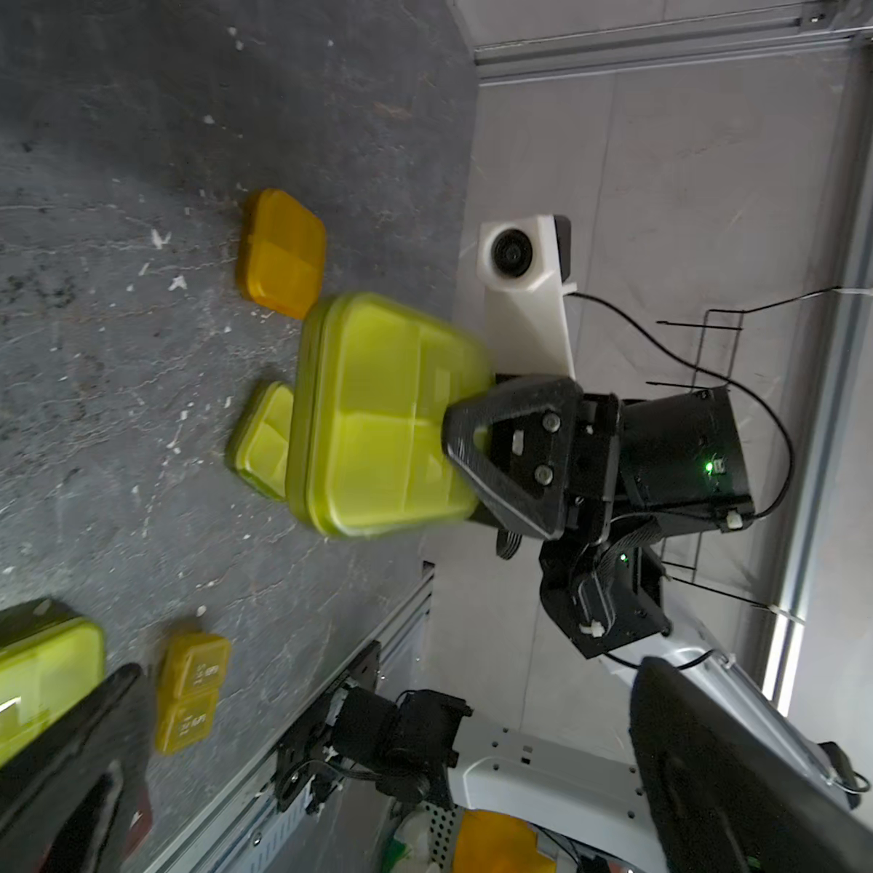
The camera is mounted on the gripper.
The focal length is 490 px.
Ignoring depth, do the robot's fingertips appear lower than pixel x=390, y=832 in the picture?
no
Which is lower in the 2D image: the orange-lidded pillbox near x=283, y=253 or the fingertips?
the fingertips
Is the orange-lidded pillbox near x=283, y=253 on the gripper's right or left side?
left
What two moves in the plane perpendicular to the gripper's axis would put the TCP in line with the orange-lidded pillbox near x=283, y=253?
left 7.2 centimetres, up 3.2 centimetres
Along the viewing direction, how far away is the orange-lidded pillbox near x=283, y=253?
32.6 centimetres
